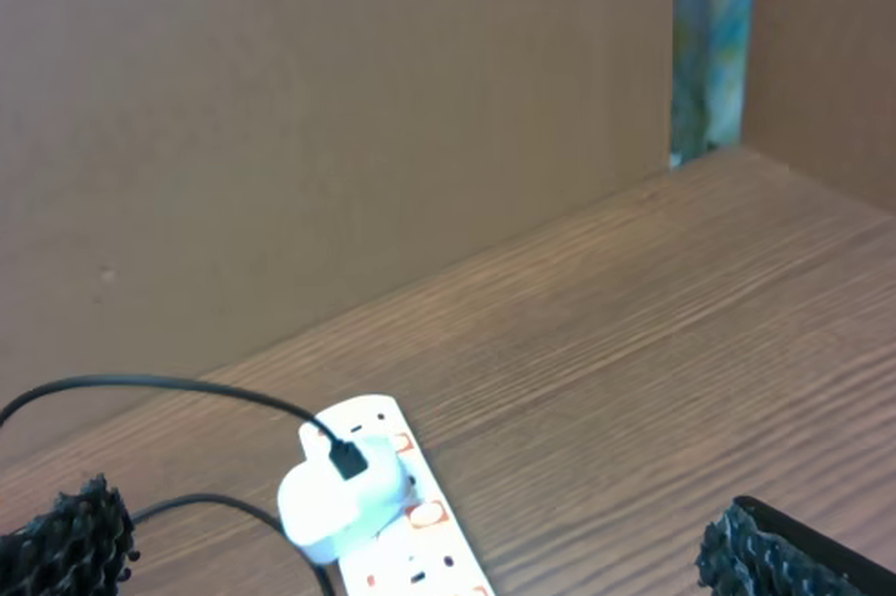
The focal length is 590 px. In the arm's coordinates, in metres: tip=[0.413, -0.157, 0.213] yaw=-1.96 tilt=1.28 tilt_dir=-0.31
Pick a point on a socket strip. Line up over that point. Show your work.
Socket strip: pixel (417, 586)
Spot straight below the gripper: below the picture
Error right in the picture ~ -0.059 m
Error up in the picture ~ 0.078 m
Picture right, in the arm's axes = (cos(yaw), sin(yaw)) = (cos(-1.96), sin(-1.96)) = (-0.379, -0.925)
Picture up, in the arm's axes = (-sin(yaw), cos(yaw)) = (0.925, -0.379)
Move = error right * picture right + error up * picture up = -0.059 * (-0.379, -0.925) + 0.078 * (0.925, -0.379) = (0.095, 0.025) m
Target = tip + move = (0.413, -0.157) + (0.095, 0.025) = (0.508, -0.132) m
Length of the move = sqrt(0.095**2 + 0.025**2) = 0.098 m
Lined up already (within 0.02 m)? 0.098 >= 0.02, so no
